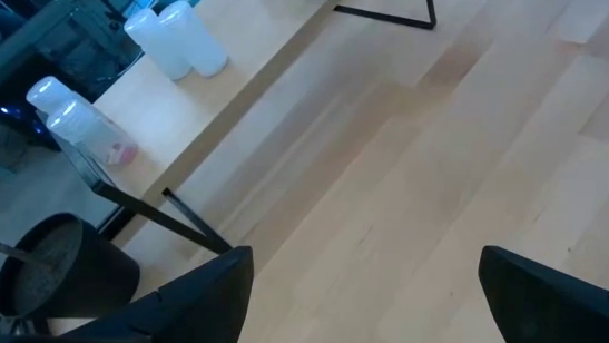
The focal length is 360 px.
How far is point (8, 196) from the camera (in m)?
2.371
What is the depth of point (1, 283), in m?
0.389
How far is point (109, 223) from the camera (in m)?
0.515
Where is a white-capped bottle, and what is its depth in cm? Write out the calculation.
Location: (203, 51)
Opposite edges: (181, 48), (206, 29)
Apparent size = √((206 − 181)² + (48 − 29)²) = 31 px
Real size ≈ 3.0 cm
Depth = focal length × real size / apparent size = 360 × 3.0 / 31 = 34.8 cm
